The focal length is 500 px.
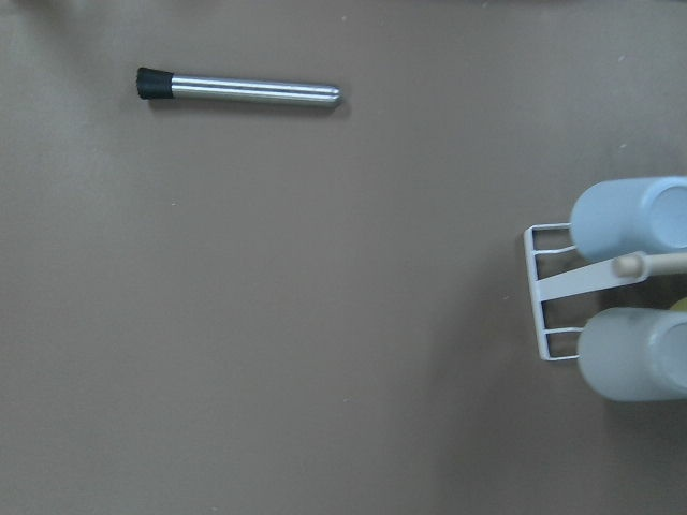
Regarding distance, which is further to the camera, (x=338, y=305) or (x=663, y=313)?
(x=338, y=305)

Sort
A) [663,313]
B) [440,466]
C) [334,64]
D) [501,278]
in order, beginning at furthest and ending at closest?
[334,64], [501,278], [440,466], [663,313]

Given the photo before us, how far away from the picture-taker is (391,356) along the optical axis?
486 mm

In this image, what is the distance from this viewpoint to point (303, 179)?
0.517m

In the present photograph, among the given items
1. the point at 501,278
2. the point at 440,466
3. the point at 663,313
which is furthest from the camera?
the point at 501,278

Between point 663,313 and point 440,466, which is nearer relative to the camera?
point 663,313

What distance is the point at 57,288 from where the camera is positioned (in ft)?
1.586

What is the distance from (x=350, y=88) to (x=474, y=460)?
1.304 ft

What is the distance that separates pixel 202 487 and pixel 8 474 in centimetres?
17.6

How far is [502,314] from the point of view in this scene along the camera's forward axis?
1.631 feet

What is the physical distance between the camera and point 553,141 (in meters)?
0.535

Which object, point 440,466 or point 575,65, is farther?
point 575,65

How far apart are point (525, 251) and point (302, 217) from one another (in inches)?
9.00

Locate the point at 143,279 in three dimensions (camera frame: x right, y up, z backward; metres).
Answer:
(-0.197, -0.019, -0.491)

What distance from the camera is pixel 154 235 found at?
1.641 ft

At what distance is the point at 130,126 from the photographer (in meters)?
0.520

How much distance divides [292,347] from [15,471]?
10.73 inches

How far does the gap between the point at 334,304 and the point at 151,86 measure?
11.26 inches

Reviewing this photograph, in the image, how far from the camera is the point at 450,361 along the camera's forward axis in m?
0.488

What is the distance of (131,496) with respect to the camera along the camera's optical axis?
0.450 m

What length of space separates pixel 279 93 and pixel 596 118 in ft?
1.123

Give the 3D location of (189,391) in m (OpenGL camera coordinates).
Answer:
(-0.145, -0.123, -0.470)

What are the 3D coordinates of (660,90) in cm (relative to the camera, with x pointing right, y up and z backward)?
(35.1, 18.8, -55.0)
